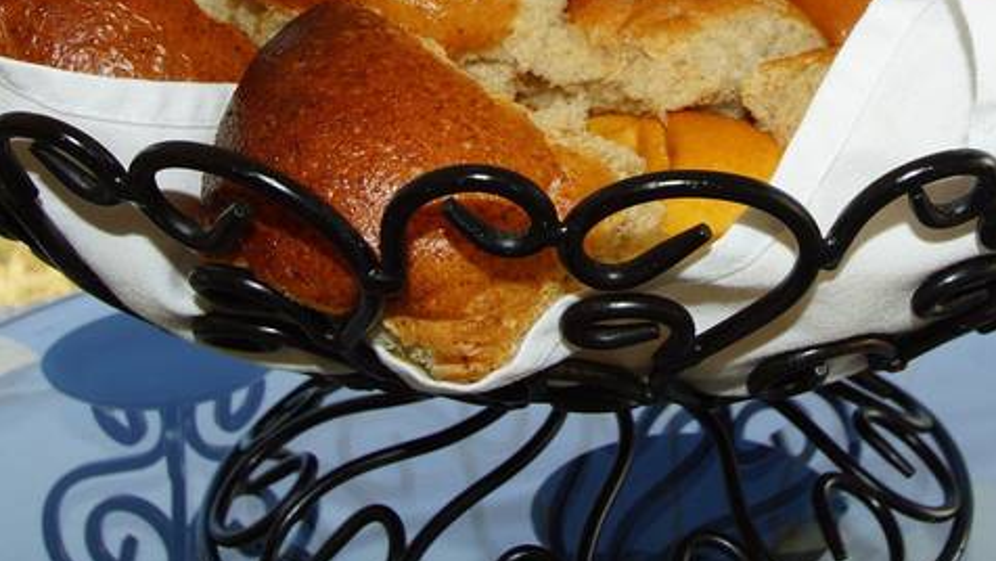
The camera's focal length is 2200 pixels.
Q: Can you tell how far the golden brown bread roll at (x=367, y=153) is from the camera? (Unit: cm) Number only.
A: 44.3
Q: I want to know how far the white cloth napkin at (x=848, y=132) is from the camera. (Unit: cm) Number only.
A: 45.2
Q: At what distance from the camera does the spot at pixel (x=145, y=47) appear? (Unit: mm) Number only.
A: 500
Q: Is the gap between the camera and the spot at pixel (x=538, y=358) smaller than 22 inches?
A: yep
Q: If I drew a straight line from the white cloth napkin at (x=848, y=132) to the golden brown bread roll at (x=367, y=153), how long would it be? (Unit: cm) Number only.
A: 9.8
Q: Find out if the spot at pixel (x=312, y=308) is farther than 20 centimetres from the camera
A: yep
